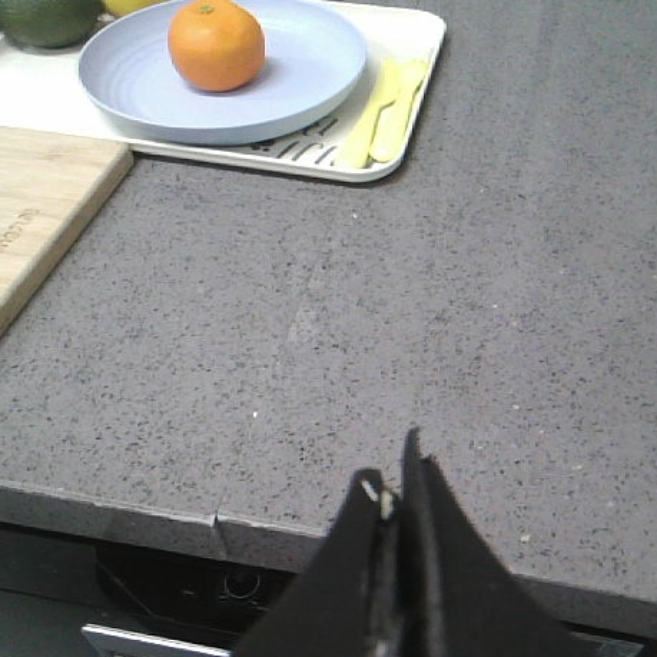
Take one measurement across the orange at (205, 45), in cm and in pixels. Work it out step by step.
True span ≈ 7.1 cm
Opposite edges: (169, 45), (264, 45)
Apparent span = 264 − 169 = 95 px
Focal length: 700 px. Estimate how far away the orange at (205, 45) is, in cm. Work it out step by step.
Distance = focal length × true span / apparent span = 700 × 7.1 / 95 = 52.3 cm
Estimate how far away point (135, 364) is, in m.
0.39
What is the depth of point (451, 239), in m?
0.45
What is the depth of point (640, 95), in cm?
58.1
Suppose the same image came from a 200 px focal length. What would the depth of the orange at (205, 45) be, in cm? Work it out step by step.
Distance = focal length × true span / apparent span = 200 × 7.1 / 95 = 14.9 cm
